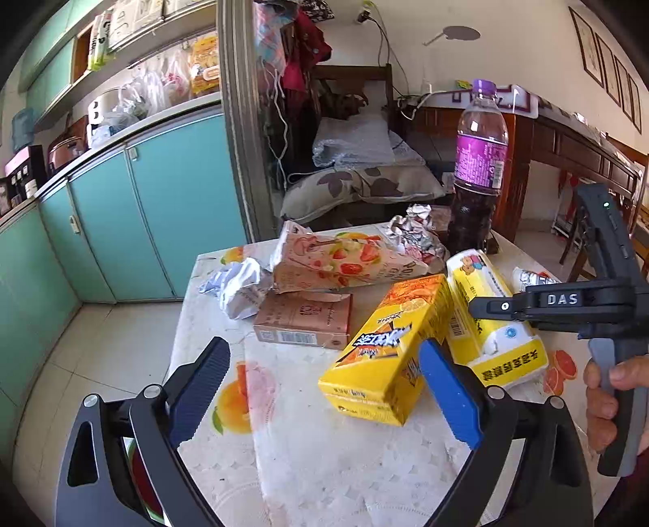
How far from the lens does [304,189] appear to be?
0.69 m

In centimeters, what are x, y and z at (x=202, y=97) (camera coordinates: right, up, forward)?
(-34.0, 48.6, 50.0)

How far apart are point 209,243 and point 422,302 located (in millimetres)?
794

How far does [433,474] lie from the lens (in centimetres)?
11.5

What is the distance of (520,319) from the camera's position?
139mm

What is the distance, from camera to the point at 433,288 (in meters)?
0.19

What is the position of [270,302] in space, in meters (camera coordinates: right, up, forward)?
(-0.053, -0.029, 0.240)

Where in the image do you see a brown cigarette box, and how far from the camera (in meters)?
(304,321), 0.220 meters

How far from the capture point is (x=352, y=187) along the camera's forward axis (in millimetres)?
660

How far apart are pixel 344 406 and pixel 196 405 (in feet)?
0.35

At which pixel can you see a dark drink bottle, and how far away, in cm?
[478, 162], 21.4 cm

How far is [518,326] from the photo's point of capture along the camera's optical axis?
149 millimetres

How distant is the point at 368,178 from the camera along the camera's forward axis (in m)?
0.66

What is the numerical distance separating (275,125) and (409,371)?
0.73 m

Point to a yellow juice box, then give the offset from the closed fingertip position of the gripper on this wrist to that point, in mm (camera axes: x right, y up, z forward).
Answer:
(385, 345), offset (40, -12, 24)

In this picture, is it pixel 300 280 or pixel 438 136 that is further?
pixel 438 136

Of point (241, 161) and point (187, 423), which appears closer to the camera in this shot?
point (187, 423)

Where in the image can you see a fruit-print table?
(324, 454)

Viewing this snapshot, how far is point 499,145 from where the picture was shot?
0.636 feet

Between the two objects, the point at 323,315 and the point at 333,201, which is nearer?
the point at 323,315

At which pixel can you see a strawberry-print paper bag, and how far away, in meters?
(336, 259), 0.225 meters

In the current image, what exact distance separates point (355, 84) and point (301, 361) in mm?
1177
